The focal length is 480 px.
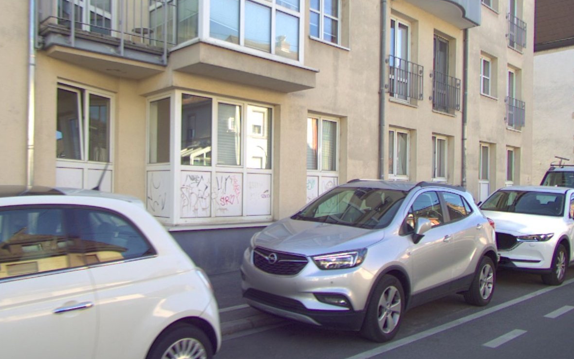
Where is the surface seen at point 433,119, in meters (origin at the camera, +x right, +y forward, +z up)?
(3.86, 13.51, 1.54)

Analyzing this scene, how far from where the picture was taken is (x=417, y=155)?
42.7 feet

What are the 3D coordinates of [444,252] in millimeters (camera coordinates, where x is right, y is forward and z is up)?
(1841, 5951, -826)

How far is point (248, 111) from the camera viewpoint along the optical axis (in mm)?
8947

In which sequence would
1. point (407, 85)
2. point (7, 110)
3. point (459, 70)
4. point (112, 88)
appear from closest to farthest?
point (7, 110) → point (112, 88) → point (407, 85) → point (459, 70)

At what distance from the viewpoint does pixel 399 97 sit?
12755mm

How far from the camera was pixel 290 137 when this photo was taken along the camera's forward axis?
372 inches

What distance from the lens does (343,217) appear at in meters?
5.88

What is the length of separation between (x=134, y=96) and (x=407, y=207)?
5.03m

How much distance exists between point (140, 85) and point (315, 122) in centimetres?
386

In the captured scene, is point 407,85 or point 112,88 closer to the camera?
point 112,88

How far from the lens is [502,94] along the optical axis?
55.3 feet

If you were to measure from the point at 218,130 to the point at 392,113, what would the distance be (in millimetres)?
5327

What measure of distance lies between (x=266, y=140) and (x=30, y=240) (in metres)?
6.71

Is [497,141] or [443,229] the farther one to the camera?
[497,141]

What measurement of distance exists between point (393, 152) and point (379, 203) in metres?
7.08

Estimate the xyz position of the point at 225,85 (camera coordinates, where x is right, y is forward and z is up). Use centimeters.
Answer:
(-106, 823, 154)

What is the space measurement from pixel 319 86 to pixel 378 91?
2.15m

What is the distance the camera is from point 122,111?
8.03 m

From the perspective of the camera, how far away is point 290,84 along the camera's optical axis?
8922 millimetres

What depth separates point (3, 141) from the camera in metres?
6.03

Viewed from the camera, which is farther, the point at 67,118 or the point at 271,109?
the point at 67,118

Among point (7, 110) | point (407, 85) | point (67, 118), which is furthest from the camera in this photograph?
point (407, 85)
